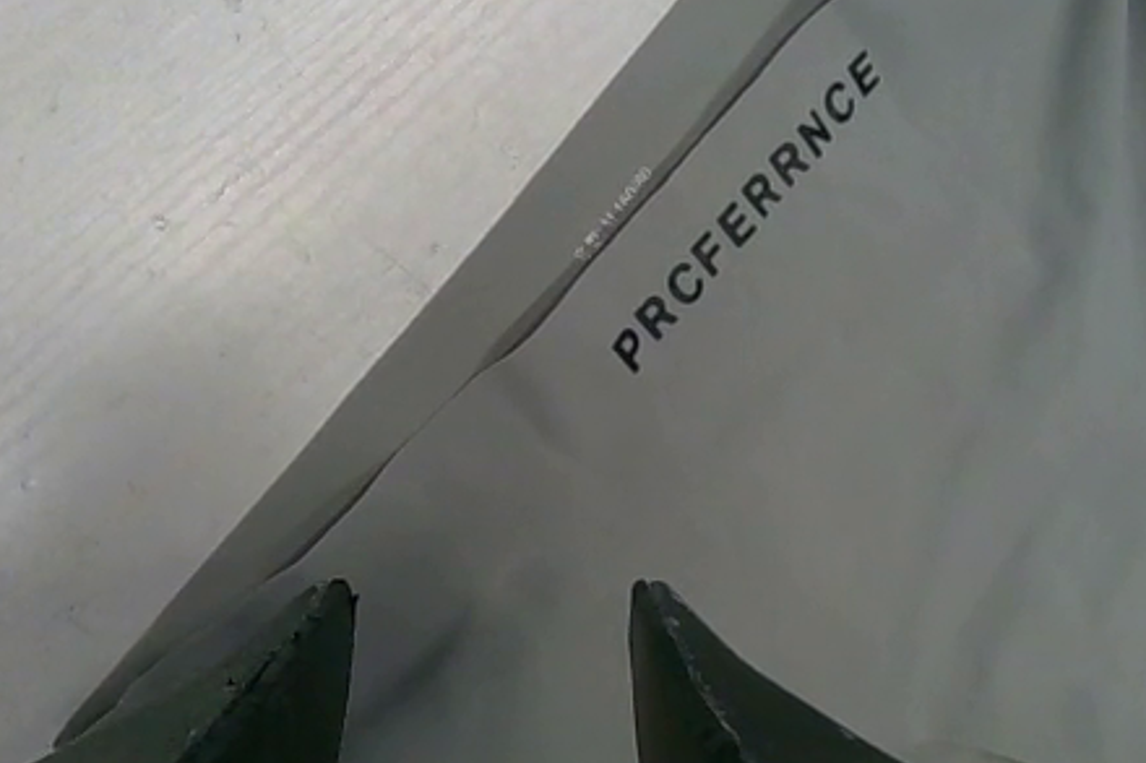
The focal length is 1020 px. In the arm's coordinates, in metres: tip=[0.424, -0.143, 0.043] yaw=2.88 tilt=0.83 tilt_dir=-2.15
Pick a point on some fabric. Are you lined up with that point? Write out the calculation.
Fabric: pixel (907, 305)
Spot straight below the gripper: (441, 557)
Error right in the image ≈ 0.100 m
Error up in the image ≈ 0.048 m
Image right, in the arm's axes = (cos(yaw), sin(yaw)) = (cos(2.88), sin(2.88)) = (-0.966, 0.259)
Image up, in the arm's axes = (-sin(yaw), cos(yaw)) = (-0.259, -0.966)
Move = error right × image right + error up × image up = 0.100 × (-0.966, 0.259) + 0.048 × (-0.259, -0.966) = (-0.109, -0.020) m
Target = tip + move = (0.424, -0.143) + (-0.109, -0.020) = (0.315, -0.163) m
Distance to move = √((-0.109)² + (-0.020)²) = 0.111 m
Lined up (within 0.02 m)? 0.111 ≥ 0.02, so no
